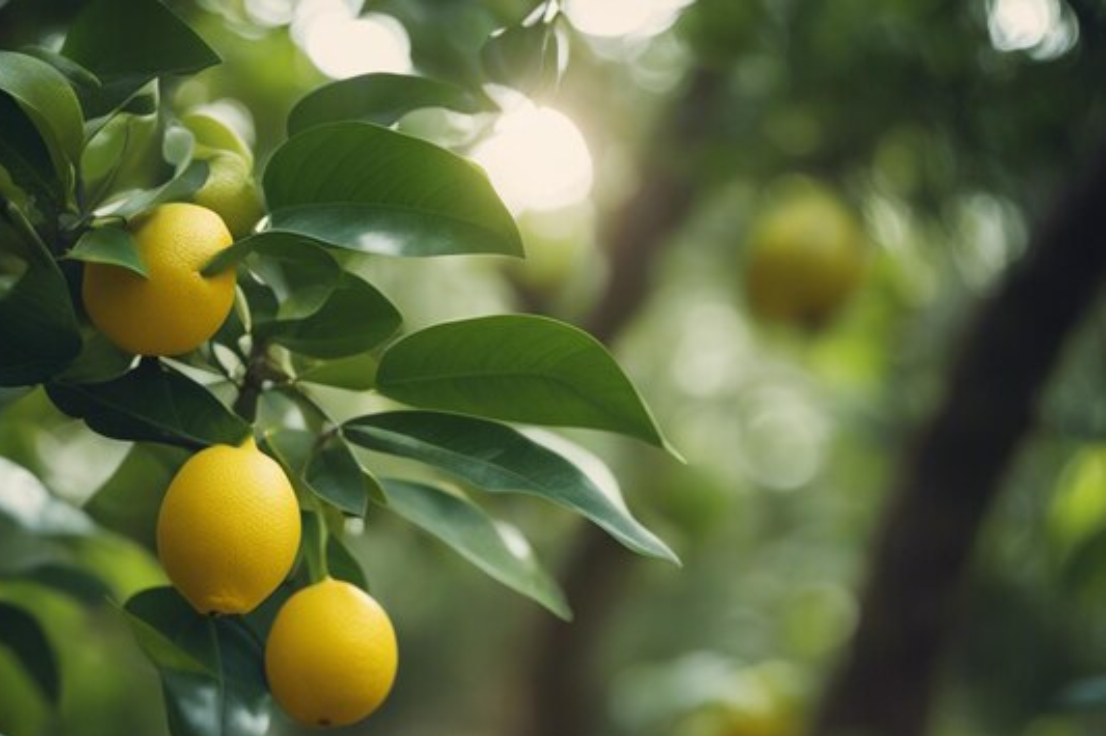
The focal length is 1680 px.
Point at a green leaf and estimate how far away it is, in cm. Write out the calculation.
Location: (501, 465)
Endpoints: (355, 419), (675, 556)
Apparent size = sqrt((675 - 355)^2 + (556 - 419)^2) = 348 px
Actual size: about 15.0 cm
Distance = focal length * actual size / apparent size = 1680 * 15.0 / 348 = 72.4 cm
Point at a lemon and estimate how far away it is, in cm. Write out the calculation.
Location: (229, 529)
Endpoints: (218, 610), (250, 438)
Apparent size = sqrt((250 - 218)^2 + (610 - 438)^2) = 175 px
Actual size: about 7.0 cm
Distance = focal length * actual size / apparent size = 1680 * 7.0 / 175 = 67.2 cm
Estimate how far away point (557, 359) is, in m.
0.705
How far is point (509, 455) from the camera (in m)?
0.726
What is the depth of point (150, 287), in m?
0.662
